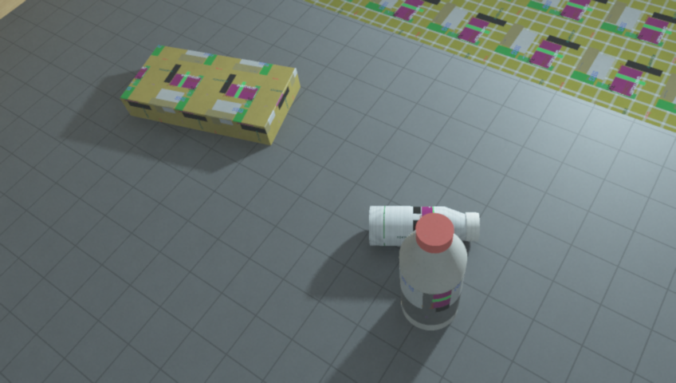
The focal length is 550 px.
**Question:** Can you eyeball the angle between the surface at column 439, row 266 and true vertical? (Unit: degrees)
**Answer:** 28°

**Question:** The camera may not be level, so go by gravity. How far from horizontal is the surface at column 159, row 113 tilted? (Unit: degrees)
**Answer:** 90°

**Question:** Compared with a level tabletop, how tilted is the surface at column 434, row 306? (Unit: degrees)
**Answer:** 90°

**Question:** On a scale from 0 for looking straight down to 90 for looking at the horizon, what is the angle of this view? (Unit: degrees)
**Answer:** 34°

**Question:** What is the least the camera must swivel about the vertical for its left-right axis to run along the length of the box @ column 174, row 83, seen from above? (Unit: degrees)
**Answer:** 19°

